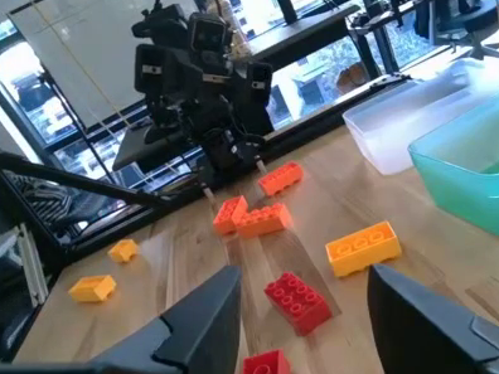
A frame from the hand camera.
- Which direction, right or left, would a robot push the red block at pixel (298, 300) to get it to the yellow block at pixel (93, 287)?
- Left.
- Given a 1 centimeter finger opening, is the red block at pixel (298, 300) narrow enough? Write 1 for yes and 0 for no.
- 0
- which direction in depth does the red block at pixel (298, 300) travel to get to the yellow block at pixel (93, 287): farther from the camera or closer to it?
- Farther.
